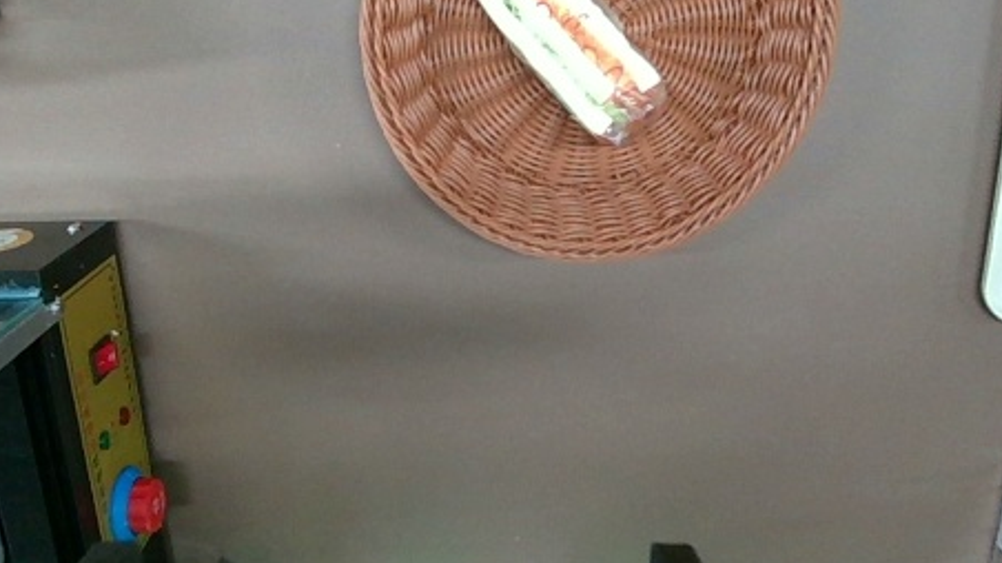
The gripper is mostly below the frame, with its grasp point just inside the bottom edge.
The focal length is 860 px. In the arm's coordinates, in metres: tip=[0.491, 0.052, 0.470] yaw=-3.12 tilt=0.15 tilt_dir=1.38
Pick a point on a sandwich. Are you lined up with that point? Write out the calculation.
Sandwich: pixel (570, 34)
Where the gripper would land: (465, 155)
Gap right in the image ≈ 0.064 m
Gap up in the image ≈ 0.082 m
Image right, in the arm's axes = (cos(yaw), sin(yaw)) = (cos(-3.12), sin(-3.12)) = (-1.000, -0.022)
Image up, in the arm's axes = (-sin(yaw), cos(yaw)) = (0.022, -1.000)
Move = gap right × image right + gap up × image up = 0.064 × (-1.000, -0.022) + 0.082 × (0.022, -1.000) = (-0.062, -0.083) m
New position = tip + move = (0.491, 0.052) + (-0.062, -0.083) = (0.429, -0.031) m
Length of the move = √((-0.062)² + (-0.083)²) = 0.104 m
Lined up (within 0.02 m)? 0.104 ≥ 0.02, so no
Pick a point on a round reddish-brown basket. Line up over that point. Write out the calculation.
Round reddish-brown basket: pixel (484, 182)
Where the gripper would land: (465, 155)
Gap right in the image ≈ 0.013 m
Gap up in the image ≈ -0.018 m
Image right, in the arm's axes = (cos(yaw), sin(yaw)) = (cos(-3.12), sin(-3.12)) = (-1.000, -0.022)
Image up, in the arm's axes = (-sin(yaw), cos(yaw)) = (0.022, -1.000)
Move = gap right × image right + gap up × image up = 0.013 × (-1.000, -0.022) + (-0.018) × (0.022, -1.000) = (-0.013, 0.018) m
New position = tip + move = (0.491, 0.052) + (-0.013, 0.018) = (0.478, 0.070) m
Length of the move = √((-0.013)² + 0.018²) = 0.022 m
Already lined up (within 0.02 m)? 0.022 ≥ 0.02, so no
